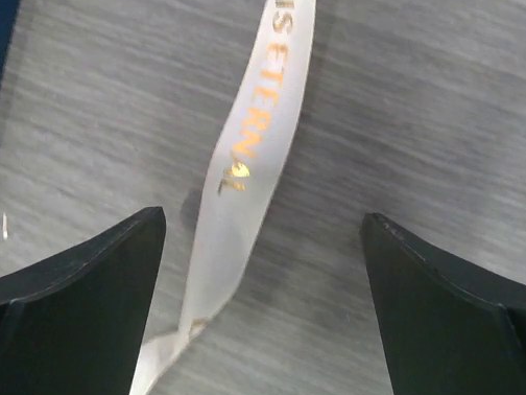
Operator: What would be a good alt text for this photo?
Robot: A pale strip with gold lettering lies on a grey surface between two dark gripper fingers.
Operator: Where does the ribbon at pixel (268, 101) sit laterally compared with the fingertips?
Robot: 0.003 m right.
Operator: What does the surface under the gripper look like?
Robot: It is grey with a streaky, wood-grain-like texture.
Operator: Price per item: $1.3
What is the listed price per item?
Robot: The listed price is $1.3 per item.
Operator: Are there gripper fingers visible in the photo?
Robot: Yes, two dark gripper fingers can be seen at the lower left and lower right.
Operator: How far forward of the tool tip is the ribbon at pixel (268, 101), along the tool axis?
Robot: 0.027 m.
